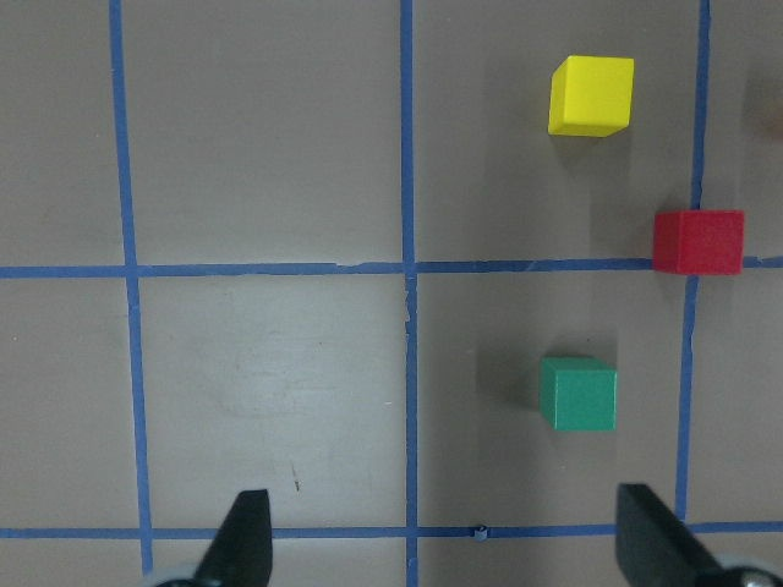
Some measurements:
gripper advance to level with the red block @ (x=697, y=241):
28cm
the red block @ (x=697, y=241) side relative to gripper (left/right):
Right
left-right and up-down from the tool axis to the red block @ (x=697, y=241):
Right: 22cm / up: 7cm
